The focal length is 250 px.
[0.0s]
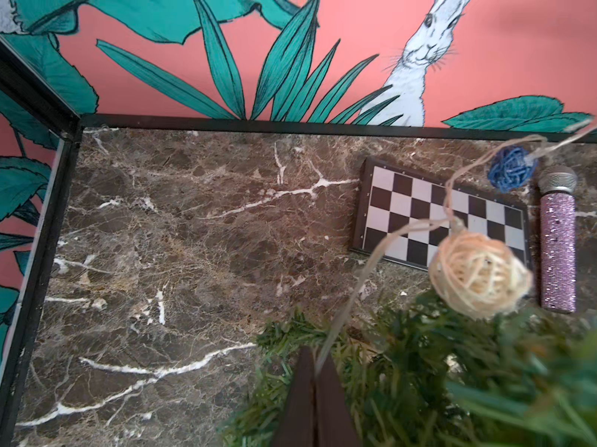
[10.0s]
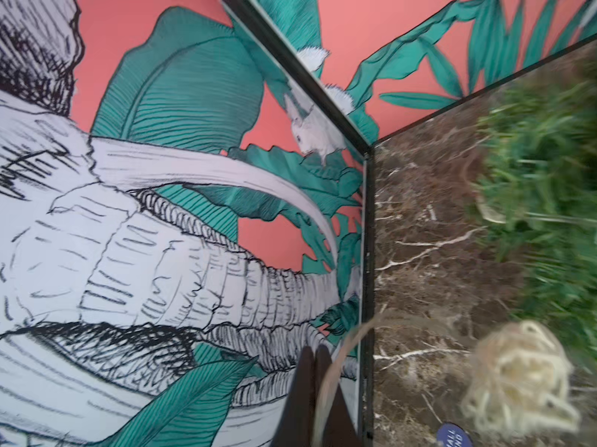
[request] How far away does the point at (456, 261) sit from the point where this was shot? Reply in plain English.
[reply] The point at (456, 261) has a depth from the camera of 17.2 inches.
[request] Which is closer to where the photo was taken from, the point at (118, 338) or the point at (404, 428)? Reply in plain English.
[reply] Of the point at (118, 338) and the point at (404, 428), nearest the camera position is the point at (118, 338).
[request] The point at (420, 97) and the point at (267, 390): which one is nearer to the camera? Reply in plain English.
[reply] Between the point at (267, 390) and the point at (420, 97), the nearer to the camera turns out to be the point at (267, 390).
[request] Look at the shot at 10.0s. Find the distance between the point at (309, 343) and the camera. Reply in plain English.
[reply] The point at (309, 343) appears at a camera distance of 17.7 inches.
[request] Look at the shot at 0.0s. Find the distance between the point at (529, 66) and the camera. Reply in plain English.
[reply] The camera sees the point at (529, 66) at a depth of 14.4 inches.
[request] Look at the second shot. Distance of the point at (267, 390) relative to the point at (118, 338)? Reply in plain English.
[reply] The vector from the point at (118, 338) to the point at (267, 390) has a length of 8.2 inches.
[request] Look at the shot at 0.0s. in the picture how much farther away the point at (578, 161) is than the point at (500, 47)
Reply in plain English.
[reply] Behind the point at (500, 47), at a greater camera distance, sits the point at (578, 161), by 5.2 inches.
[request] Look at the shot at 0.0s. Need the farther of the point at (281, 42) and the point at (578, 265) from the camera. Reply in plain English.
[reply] From the camera's viewpoint, the farther of the point at (281, 42) and the point at (578, 265) is the point at (578, 265).
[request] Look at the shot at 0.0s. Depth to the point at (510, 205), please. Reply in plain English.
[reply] The z-distance from the camera to the point at (510, 205) is 15.4 inches.
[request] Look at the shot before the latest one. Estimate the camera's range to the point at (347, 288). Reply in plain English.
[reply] The range from the camera to the point at (347, 288) is 14.0 inches.
